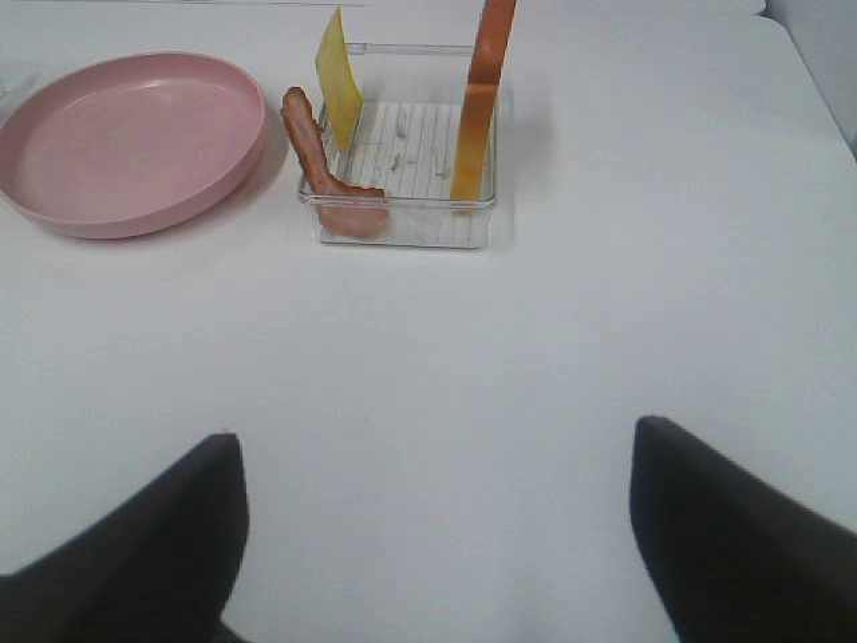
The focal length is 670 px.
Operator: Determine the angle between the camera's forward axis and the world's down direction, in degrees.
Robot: 37°
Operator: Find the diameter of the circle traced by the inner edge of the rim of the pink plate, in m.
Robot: 0.194 metres
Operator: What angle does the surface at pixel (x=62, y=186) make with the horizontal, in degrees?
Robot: 2°
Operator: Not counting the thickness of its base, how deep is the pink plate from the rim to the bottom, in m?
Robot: 0.024 metres
